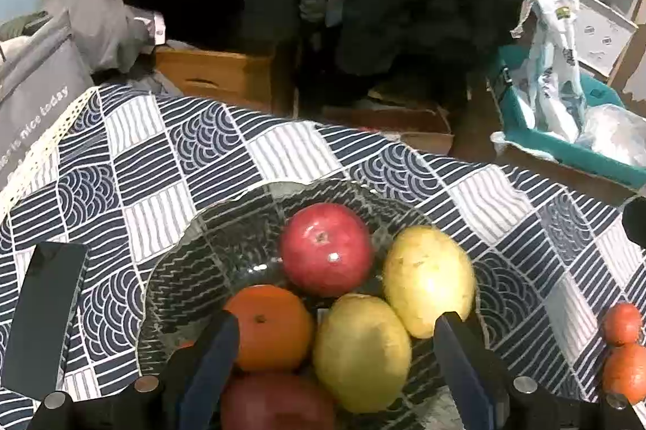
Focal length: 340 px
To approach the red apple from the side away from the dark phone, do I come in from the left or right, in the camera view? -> right
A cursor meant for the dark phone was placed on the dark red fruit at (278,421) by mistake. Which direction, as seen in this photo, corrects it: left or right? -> left
